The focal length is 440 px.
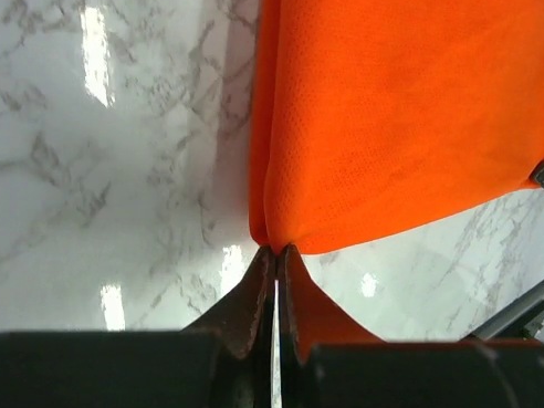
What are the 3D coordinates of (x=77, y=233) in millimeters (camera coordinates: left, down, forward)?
(53, 8, 119)

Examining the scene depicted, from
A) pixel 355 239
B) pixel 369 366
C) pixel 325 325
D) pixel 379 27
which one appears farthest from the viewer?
pixel 355 239

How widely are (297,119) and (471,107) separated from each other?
0.102 metres

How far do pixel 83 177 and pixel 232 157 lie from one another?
4.6cm

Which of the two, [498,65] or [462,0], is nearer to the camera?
[462,0]

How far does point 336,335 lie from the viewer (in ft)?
0.252

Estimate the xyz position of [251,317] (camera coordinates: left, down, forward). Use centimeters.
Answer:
(0.4, 2.3, 8.6)

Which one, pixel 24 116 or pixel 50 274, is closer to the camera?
pixel 24 116

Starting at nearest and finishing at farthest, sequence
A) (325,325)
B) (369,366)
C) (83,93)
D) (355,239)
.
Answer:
(369,366), (325,325), (83,93), (355,239)

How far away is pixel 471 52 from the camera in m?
0.175

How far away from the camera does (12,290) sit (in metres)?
0.115

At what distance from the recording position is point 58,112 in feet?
0.335

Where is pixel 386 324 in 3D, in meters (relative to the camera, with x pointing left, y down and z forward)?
(-0.074, 0.078, 0.277)

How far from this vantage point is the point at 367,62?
142mm

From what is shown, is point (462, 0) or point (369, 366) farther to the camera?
point (462, 0)

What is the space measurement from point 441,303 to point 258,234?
0.737ft

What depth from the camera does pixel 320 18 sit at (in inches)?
4.83

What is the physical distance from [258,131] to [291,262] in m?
0.042

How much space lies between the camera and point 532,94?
219 mm

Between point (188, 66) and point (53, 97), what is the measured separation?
3.5 centimetres

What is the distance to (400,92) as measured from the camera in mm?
159

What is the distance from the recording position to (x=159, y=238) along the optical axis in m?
0.137

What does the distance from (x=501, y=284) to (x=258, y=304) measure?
1.272 feet
